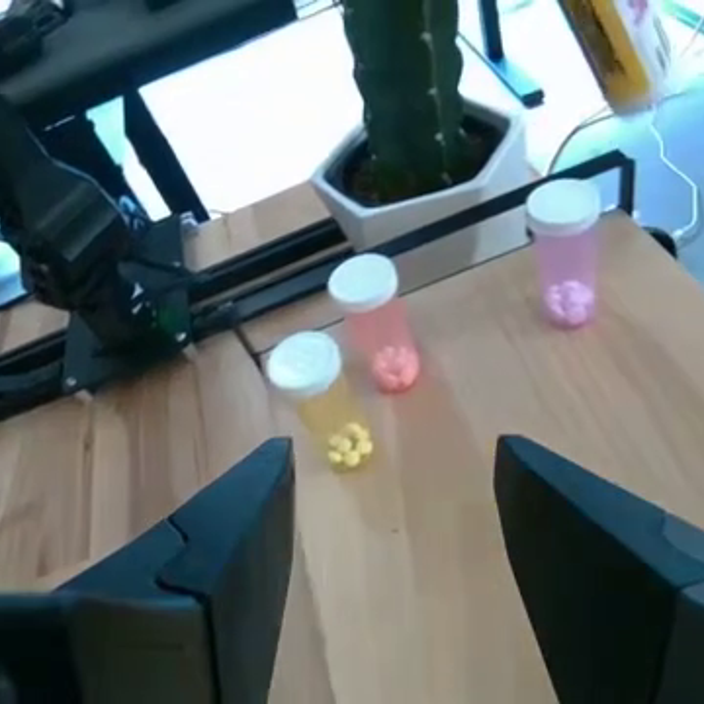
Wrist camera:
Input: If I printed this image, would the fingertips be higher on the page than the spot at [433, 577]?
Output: Yes.
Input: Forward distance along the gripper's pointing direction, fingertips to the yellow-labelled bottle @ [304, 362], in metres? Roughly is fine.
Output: About 0.12 metres.
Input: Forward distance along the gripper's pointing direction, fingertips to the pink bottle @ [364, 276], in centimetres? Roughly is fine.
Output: About 15 centimetres.
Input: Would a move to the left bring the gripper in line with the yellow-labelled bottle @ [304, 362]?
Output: Yes.
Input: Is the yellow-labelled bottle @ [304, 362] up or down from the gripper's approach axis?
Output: Down.
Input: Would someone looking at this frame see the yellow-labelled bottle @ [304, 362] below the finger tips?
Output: No.
